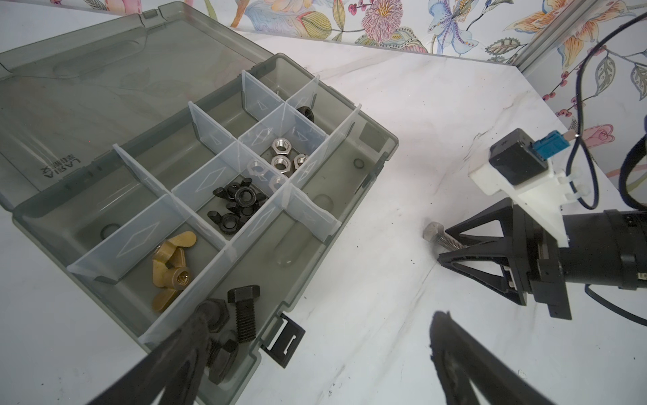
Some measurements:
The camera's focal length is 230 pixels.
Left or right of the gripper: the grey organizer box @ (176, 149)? Left.
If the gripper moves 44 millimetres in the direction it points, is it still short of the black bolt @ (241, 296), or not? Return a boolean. True
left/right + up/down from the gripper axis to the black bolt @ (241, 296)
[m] 0.065 metres left and 0.067 metres down.
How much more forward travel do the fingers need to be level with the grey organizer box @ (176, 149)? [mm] 186 millimetres.
